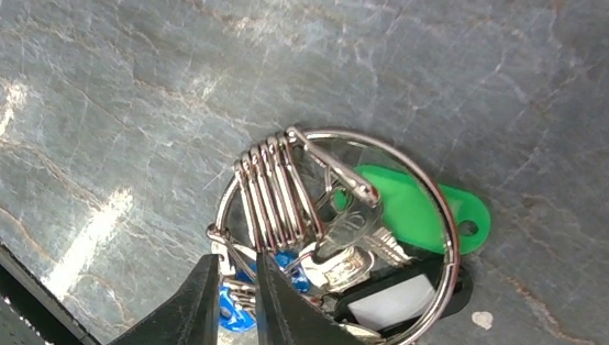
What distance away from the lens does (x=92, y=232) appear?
0.651 feet

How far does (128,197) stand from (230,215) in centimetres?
4.6

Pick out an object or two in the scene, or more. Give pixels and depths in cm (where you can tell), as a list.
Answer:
- table (55, 78): 18.0 cm
- keyring (453, 254)

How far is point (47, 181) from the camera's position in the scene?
0.646 ft

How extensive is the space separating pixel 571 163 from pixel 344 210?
0.066 metres

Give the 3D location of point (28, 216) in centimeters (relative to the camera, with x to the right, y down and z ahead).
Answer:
(-13.0, 2.0, 20.6)

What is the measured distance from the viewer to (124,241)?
19.5 centimetres

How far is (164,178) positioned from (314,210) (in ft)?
0.203

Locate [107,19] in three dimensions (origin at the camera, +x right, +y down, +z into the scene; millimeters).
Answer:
(-71, -56, 168)

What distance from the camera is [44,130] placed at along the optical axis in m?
0.189

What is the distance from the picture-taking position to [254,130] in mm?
165

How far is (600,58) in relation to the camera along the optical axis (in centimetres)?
13.6

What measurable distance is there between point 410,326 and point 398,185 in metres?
0.052

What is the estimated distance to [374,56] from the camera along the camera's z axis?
14.9 centimetres

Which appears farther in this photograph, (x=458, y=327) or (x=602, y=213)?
(x=458, y=327)

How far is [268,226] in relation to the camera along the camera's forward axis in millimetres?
166

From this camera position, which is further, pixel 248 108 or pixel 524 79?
pixel 248 108

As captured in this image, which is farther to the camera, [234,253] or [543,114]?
[234,253]
